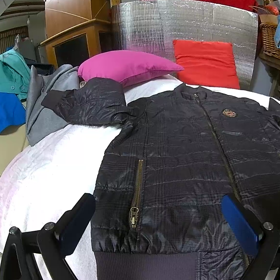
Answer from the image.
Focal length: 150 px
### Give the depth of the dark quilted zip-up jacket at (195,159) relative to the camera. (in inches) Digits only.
10.6

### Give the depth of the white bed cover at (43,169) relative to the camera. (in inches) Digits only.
13.4

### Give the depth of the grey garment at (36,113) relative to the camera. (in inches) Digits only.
18.9

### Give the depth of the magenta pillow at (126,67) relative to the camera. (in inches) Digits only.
19.8

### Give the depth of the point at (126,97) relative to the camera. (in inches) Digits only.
23.4

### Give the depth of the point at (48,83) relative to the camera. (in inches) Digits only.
22.1

